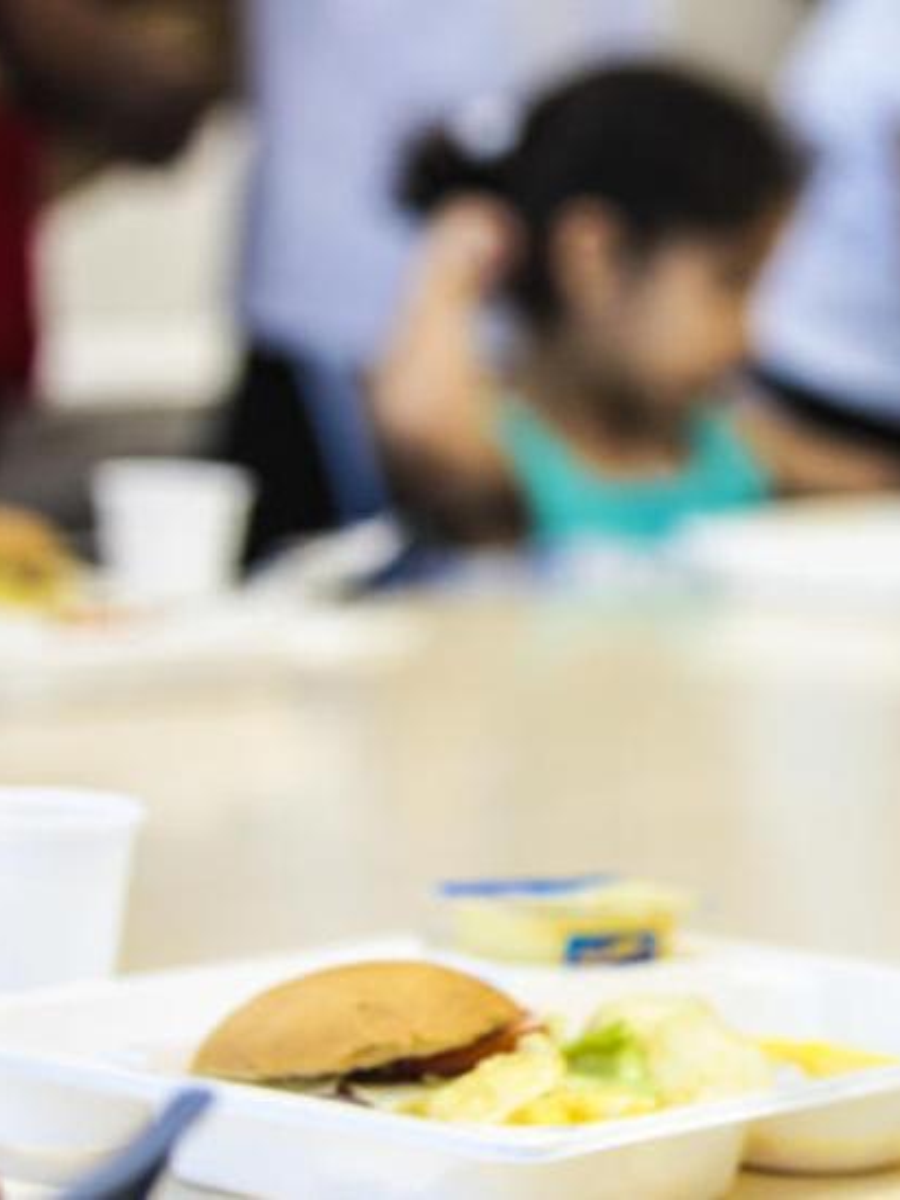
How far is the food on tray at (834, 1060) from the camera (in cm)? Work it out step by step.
Edge pixels: (759, 1045), (893, 1062)
True size ≈ 4.3 cm
Size in the image = √((893 - 759)² + (1062 - 1045)²) = 135 px
Focal length ≈ 5880 px
Distance = focal length × true size / size in the image = 5880 × 4.3 / 135 = 187.3 cm
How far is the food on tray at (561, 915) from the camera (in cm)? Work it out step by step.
Edge pixels: (439, 922), (682, 922)
True size ≈ 8.1 cm
Size in the image = 682 - 439 = 243 px
Distance = focal length × true size / size in the image = 5880 × 8.1 / 243 = 196.0 cm
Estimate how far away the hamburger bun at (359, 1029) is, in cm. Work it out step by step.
Edge pixels: (200, 1042), (529, 1018)
True size ≈ 9.9 cm
Size in the image = √((529 - 200)² + (1042 - 1018)²) = 330 px
Distance = focal length × true size / size in the image = 5880 × 9.9 / 330 = 176.4 cm
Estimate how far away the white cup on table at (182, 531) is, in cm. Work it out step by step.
Edge pixels: (90, 499), (254, 499)
True size ≈ 9.4 cm
Size in the image = 254 - 90 = 164 px
Distance = focal length × true size / size in the image = 5880 × 9.4 / 164 = 337.0 cm
